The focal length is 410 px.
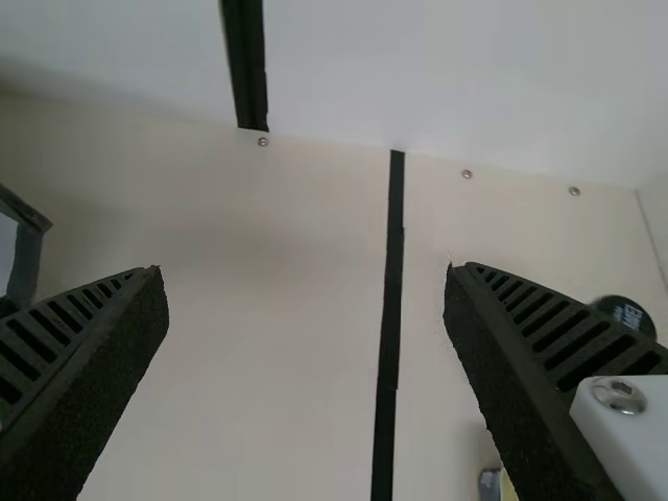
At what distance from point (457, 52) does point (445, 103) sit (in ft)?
0.203

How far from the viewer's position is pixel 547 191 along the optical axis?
51.1 centimetres

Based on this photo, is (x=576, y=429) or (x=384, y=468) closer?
(x=576, y=429)

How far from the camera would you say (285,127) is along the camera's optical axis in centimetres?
50.8

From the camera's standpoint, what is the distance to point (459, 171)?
51.3 centimetres

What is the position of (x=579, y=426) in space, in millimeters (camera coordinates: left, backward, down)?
(-37, -61, 26)

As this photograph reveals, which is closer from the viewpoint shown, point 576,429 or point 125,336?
point 576,429

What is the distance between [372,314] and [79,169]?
0.364m

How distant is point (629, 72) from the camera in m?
0.395

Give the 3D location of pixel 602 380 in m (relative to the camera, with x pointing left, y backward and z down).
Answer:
(-0.042, -0.063, 0.020)

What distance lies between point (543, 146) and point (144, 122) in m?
0.486

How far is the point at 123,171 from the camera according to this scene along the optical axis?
0.464 meters

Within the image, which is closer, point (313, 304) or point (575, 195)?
point (313, 304)

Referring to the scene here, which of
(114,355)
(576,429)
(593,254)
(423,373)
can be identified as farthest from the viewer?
(593,254)

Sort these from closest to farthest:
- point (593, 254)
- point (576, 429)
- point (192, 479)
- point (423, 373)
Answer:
point (576, 429), point (192, 479), point (423, 373), point (593, 254)

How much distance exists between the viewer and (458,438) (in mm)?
357

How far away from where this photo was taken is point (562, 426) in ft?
0.201

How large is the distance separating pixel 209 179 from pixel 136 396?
241 mm

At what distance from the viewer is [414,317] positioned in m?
0.409

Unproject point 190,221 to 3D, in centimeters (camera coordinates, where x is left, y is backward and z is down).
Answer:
(15.5, -44.0, -3.0)

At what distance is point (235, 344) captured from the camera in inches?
14.92

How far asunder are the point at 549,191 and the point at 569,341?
497 millimetres
